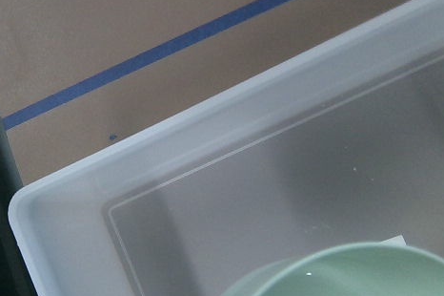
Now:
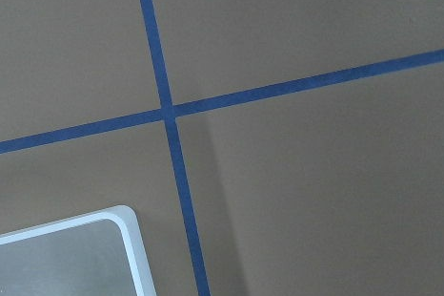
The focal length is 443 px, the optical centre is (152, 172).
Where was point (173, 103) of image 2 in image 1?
out of view
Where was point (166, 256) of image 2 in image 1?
out of view
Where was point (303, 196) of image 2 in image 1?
out of view
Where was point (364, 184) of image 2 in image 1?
out of view
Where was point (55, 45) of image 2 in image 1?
out of view
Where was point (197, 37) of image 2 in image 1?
out of view
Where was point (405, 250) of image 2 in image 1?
out of view
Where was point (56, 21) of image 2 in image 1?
out of view
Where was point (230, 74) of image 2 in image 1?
out of view
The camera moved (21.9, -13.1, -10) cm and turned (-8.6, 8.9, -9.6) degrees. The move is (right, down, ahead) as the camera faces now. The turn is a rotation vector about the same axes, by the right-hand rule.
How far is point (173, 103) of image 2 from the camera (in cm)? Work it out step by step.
Same point in image 1: out of view, so can't triangulate
Estimated depth ≈ 36.8 cm
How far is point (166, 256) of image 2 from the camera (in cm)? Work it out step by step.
Same point in image 1: out of view, so can't triangulate
Estimated depth ≈ 37.7 cm
